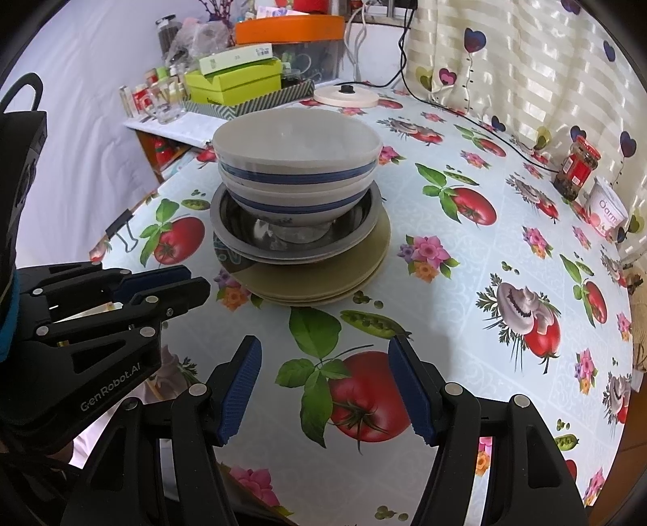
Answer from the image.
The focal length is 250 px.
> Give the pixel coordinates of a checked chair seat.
not found
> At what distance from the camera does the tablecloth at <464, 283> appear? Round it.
8 in
